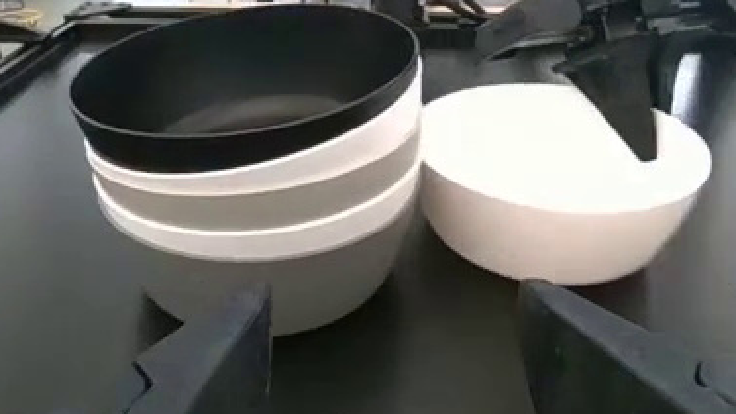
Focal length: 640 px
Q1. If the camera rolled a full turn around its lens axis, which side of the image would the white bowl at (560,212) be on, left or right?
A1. right

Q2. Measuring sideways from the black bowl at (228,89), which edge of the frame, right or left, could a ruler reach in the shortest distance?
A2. left

